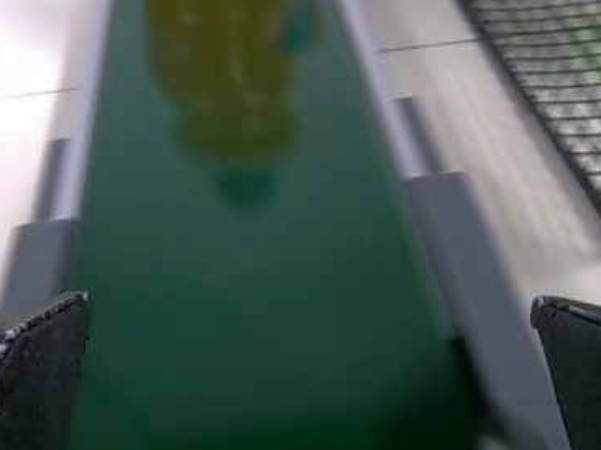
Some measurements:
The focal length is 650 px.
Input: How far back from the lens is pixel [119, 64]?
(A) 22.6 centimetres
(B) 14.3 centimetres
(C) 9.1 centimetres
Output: (A)
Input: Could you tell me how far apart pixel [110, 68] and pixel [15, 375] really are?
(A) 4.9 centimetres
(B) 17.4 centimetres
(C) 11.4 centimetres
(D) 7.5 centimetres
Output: (B)
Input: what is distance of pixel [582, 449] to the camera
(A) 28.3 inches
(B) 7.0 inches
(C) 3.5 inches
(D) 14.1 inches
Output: (C)
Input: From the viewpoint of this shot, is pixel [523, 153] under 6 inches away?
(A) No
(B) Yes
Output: (A)
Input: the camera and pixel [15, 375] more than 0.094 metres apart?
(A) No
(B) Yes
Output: (A)
